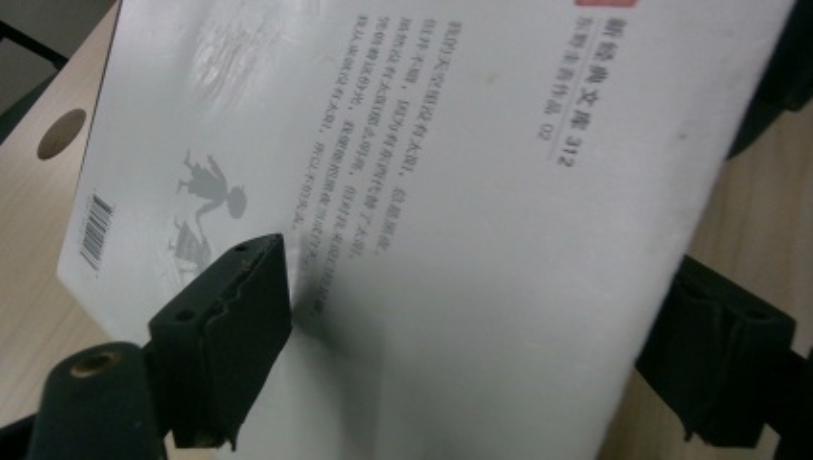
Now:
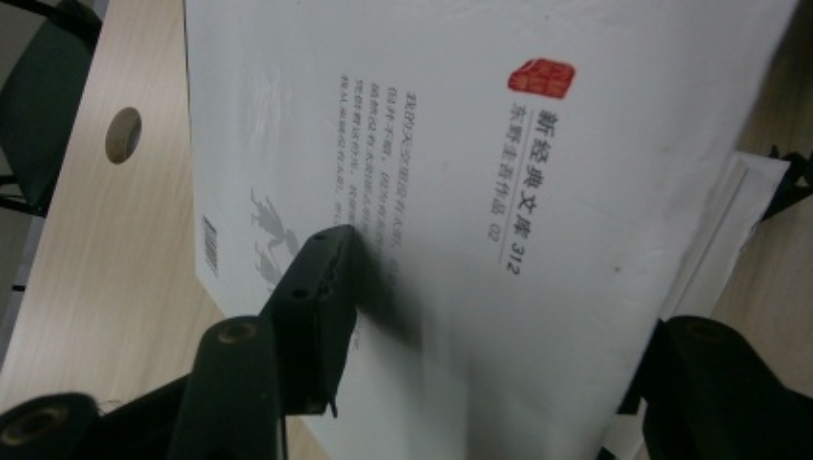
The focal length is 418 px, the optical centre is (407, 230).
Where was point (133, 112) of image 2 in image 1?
[81, 113]
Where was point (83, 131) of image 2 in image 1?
[22, 131]
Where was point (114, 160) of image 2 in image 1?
[42, 157]
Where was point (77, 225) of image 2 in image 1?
out of view
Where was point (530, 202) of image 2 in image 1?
moved
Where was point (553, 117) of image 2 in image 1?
moved
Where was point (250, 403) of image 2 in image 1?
on the gripper
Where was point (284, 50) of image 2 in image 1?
out of view
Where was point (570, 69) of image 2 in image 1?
out of view
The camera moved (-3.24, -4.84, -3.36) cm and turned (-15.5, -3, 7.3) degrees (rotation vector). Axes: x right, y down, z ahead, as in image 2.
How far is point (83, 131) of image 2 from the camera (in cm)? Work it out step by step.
Match in image 1: (22, 131)
Lens distortion: small
With the camera's turn undone = (22, 131) rotated by (15.5, 3, -7.3) degrees = (12, 62)
Disparity in x = 12 - 83 = -71 px
Pixels from centre = 12 - 407 = -395 px
Depth = (focal length × move right - pixels from centre × move ahead) / disparity = (418 × (-3.24) - (-395) × (-3.36)) / (-71) = (-1354.32 - 1327.2) / (-71) = -2681.52 / (-71) = 37.8 cm
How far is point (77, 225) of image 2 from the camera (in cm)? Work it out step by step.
Match in image 1: out of view, so can't triangulate
Depth ≈ 36.3 cm
